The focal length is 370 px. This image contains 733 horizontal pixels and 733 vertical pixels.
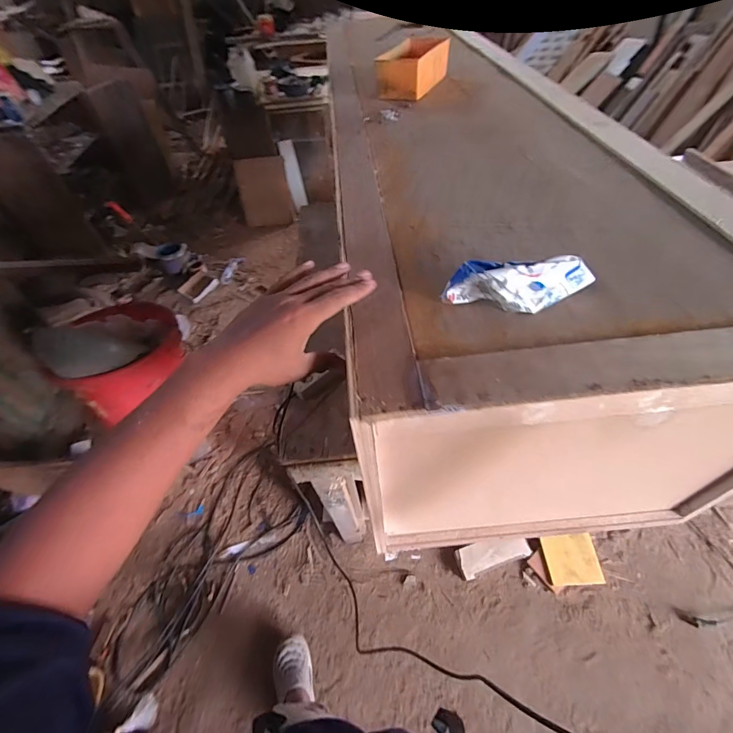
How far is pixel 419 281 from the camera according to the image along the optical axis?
0.48 meters

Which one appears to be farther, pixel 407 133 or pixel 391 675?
pixel 391 675

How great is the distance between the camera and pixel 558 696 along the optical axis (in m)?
1.23

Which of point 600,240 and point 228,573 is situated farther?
point 228,573

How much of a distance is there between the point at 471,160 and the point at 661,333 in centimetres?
47.5

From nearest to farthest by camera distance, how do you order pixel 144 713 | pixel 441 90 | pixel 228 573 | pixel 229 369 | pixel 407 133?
pixel 229 369
pixel 407 133
pixel 441 90
pixel 144 713
pixel 228 573

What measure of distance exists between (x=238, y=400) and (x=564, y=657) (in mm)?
1754

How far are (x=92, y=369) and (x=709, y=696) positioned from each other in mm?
2351

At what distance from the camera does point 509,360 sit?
37.6 centimetres

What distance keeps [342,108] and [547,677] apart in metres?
1.86

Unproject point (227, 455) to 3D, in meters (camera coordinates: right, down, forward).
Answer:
(-0.685, 0.442, 1.847)

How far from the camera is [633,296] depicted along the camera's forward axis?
42.4 centimetres

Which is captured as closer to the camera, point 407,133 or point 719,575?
point 407,133

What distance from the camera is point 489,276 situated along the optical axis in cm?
39.4

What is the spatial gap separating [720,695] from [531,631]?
569 mm

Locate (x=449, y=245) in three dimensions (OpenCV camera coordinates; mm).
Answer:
(117, -170, 525)

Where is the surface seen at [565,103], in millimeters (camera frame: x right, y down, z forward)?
(474, -626, 890)

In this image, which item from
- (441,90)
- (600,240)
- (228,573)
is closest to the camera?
(600,240)

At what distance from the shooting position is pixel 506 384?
0.36 m

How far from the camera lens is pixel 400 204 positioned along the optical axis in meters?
0.61

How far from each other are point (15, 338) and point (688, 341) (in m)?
2.46

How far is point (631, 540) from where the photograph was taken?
149.7 cm

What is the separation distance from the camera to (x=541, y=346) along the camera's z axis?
15.30 inches
